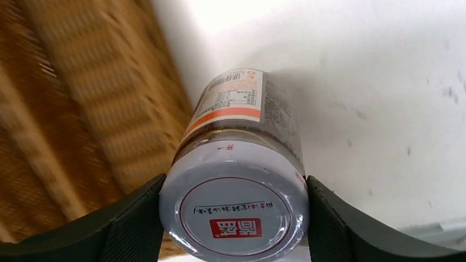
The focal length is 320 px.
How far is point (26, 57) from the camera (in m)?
0.230
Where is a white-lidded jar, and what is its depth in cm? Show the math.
Position in the image: (235, 204)
Endpoints: (171, 167), (302, 167)
Apparent size = 302 − 171 = 131 px
Actual size ≈ 5.2 cm
Depth = focal length × actual size / apparent size = 320 × 5.2 / 131 = 12.7 cm
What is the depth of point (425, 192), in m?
0.286
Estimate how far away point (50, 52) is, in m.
0.249
